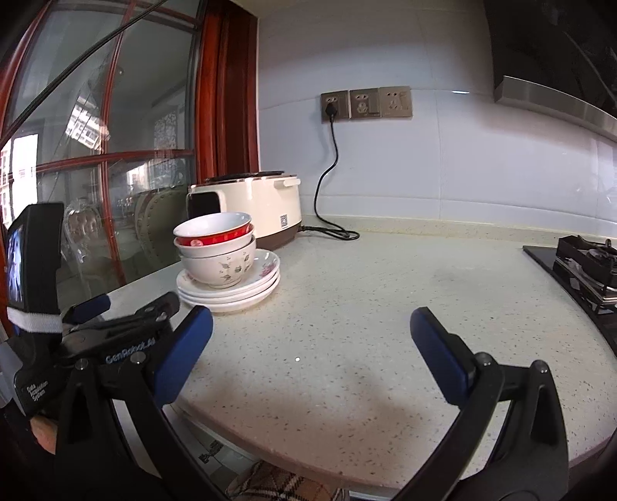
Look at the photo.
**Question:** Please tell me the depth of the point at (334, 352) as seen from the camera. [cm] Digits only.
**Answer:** 19.0

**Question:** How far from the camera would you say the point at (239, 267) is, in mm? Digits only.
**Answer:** 255

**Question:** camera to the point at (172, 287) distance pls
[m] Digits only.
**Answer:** 0.330

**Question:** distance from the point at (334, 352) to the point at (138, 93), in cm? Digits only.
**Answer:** 75.0

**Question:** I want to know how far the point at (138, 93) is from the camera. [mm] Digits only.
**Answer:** 412

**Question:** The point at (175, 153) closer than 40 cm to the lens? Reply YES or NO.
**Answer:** NO

